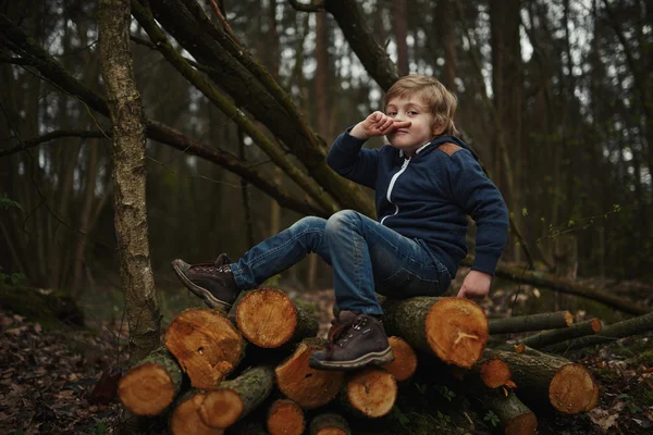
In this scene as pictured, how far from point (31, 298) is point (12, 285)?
0.37 m

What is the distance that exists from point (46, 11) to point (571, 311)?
295 inches

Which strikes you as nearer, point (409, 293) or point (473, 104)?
point (409, 293)

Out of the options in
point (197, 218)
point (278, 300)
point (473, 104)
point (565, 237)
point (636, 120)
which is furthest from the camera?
point (197, 218)

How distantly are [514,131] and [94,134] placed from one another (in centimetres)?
739

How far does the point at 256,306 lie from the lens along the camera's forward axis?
271cm

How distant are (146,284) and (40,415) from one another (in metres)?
1.26

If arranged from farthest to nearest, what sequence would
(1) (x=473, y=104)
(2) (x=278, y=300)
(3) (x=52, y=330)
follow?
(1) (x=473, y=104)
(3) (x=52, y=330)
(2) (x=278, y=300)

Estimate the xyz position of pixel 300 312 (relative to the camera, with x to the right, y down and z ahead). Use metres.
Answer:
(-0.15, 0.56, 3.03)

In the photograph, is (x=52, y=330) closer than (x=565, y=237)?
Yes

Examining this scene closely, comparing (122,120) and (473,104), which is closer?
(122,120)

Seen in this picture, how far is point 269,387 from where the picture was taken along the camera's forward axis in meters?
2.62

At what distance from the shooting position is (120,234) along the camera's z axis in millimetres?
3035

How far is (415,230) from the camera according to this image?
3188mm

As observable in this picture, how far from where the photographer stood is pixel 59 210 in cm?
796

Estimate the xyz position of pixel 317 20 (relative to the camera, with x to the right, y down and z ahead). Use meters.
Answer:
(-0.21, -4.56, 11.93)

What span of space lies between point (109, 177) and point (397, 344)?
9537 millimetres

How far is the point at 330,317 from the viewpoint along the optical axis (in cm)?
799

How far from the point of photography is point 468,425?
9.87 ft

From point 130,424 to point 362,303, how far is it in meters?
1.41

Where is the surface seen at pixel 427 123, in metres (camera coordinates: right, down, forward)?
(0.65, -0.60, 3.32)

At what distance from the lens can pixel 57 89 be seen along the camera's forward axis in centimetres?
427

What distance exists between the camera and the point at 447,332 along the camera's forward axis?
261cm
